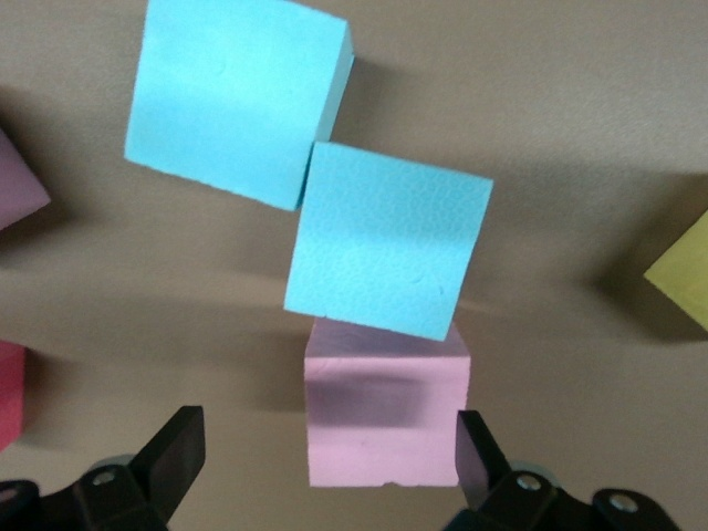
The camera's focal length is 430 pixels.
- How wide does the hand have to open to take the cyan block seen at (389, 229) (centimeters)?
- Just about 5.8 centimeters.
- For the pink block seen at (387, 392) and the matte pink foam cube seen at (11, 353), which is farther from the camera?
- The matte pink foam cube is more distant.
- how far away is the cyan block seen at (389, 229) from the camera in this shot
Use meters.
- 0.143 meters or so.
